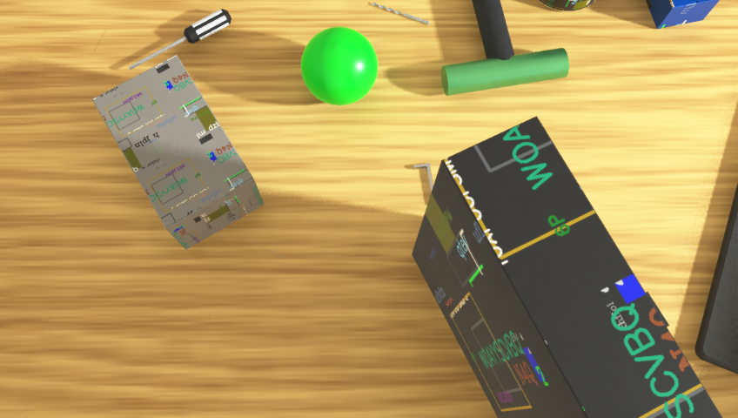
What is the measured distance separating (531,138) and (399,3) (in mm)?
324

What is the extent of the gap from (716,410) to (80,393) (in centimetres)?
45.3

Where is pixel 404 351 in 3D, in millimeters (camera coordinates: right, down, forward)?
(29, 115, 569)

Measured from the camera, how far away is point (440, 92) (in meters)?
0.639

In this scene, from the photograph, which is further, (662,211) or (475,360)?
(662,211)

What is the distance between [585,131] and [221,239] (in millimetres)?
335

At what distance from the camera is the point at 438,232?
0.467 metres

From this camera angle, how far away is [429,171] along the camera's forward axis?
61.2cm

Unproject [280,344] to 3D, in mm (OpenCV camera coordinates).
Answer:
(-72, 110, 569)

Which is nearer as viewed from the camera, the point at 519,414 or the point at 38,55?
the point at 519,414

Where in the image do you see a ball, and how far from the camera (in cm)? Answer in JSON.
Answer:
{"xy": [339, 65], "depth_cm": 57.5}

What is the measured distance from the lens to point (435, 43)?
2.147 feet

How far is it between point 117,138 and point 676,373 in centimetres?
42.6

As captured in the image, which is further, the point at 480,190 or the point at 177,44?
the point at 177,44

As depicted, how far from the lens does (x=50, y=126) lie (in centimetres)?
62.3

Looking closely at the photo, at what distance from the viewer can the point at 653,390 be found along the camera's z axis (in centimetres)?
34.9

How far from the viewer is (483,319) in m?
0.455

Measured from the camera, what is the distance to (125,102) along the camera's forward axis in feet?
1.832
